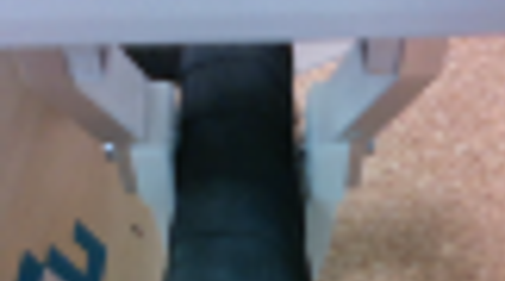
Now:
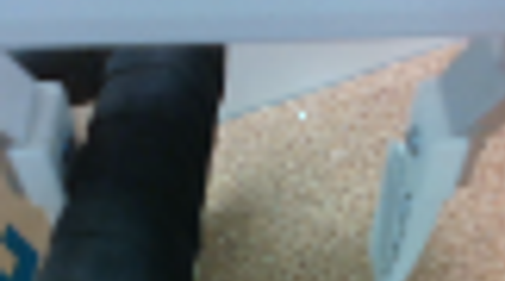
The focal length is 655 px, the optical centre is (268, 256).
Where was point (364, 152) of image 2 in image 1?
out of view
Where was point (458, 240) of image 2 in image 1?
out of view
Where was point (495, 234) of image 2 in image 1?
out of view
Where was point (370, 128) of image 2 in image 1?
out of view
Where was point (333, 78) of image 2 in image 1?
out of view
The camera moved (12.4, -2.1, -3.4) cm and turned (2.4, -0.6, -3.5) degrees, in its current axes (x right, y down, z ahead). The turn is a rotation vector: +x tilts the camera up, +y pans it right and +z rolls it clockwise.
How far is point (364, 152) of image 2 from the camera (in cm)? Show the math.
Match in image 1: out of view, so can't triangulate
Depth ~ 36.2 cm
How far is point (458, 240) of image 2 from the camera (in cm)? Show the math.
Match in image 1: out of view, so can't triangulate
Depth ~ 29.9 cm
